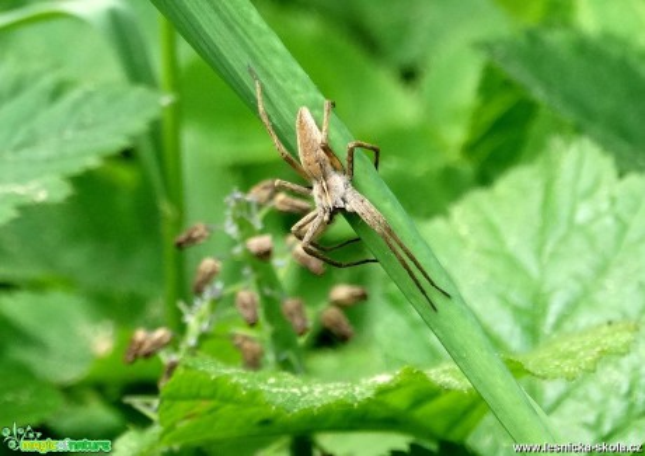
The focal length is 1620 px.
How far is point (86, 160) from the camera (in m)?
0.239
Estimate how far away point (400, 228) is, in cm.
16.4
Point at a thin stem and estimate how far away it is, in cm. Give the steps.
Pixel: (171, 177)
Opposite edges: (166, 20), (177, 329)
Span in the image = √((177 − 166)² + (329 − 20)²) = 309 px
True span ≈ 5.1 cm
Depth = focal length × true span ÷ span in the image = 1620 × 5.1 ÷ 309 = 26.7 cm
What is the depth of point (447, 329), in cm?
16.3
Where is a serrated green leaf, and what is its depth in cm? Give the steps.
Pixel: (358, 403)
Opposite edges: (160, 416), (627, 348)
Span in the image = √((627 − 160)² + (416 − 348)²) = 472 px
True span ≈ 5.7 cm
Depth = focal length × true span ÷ span in the image = 1620 × 5.7 ÷ 472 = 19.6 cm
